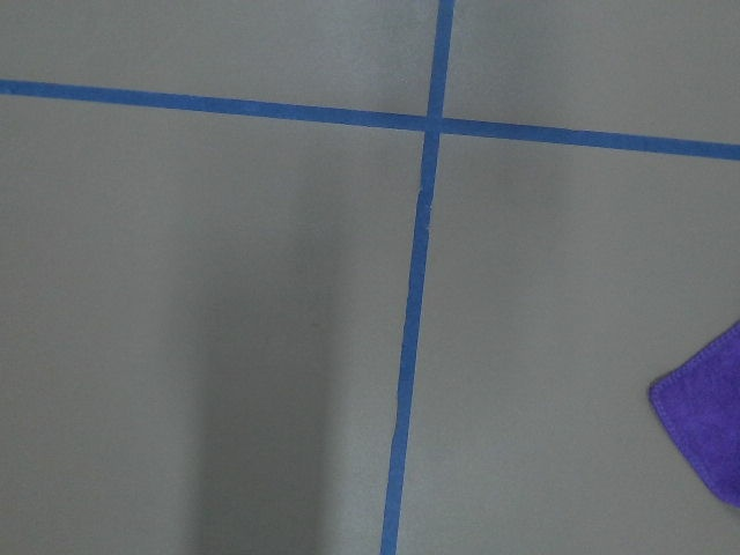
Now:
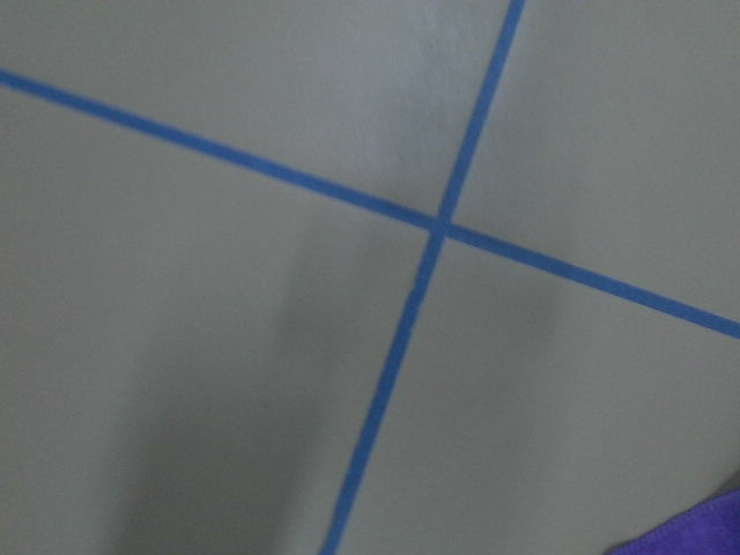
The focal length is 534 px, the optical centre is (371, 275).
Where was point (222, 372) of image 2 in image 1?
[268, 305]
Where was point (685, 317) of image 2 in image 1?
[690, 153]
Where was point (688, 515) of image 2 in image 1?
[723, 336]
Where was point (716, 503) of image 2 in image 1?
out of view
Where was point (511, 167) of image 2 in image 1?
[490, 47]
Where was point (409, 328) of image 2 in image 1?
[426, 227]
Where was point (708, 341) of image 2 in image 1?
[718, 171]
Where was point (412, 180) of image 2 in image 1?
[397, 87]
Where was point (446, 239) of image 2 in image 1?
[442, 135]
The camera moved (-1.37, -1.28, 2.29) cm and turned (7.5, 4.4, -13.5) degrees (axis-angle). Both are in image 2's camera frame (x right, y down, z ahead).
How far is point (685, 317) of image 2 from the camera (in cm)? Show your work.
Match in image 1: (690, 153)
Lens distortion: small
With the camera's turn undone = (690, 153) rotated by (-7.5, -4.4, 13.5) degrees = (644, 296)
Disparity in x = 644 - 685 = -41 px
Pixels from centre = 644 - 371 = 273 px
Depth = (focal length * move right - pixels from centre * move ahead) / disparity = (534 * (-1.37) - 273 * 2.29) / (-41) = (-731.58 - 625.17) / (-41) = -1356.75 / (-41) = 33.1 cm
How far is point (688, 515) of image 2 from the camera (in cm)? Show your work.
Match in image 1: (723, 336)
Lens distortion: small
With the camera's turn undone = (723, 336) rotated by (-7.5, -4.4, 13.5) degrees = (646, 479)
Disparity in x = 646 - 688 = -42 px
Pixels from centre = 646 - 371 = 275 px
Depth = (focal length * move right - pixels from centre * move ahead) / disparity = (534 * (-1.37) - 275 * 2.29) / (-42) = (-731.58 - 629.75) / (-42) = -1361.33 / (-42) = 32.4 cm
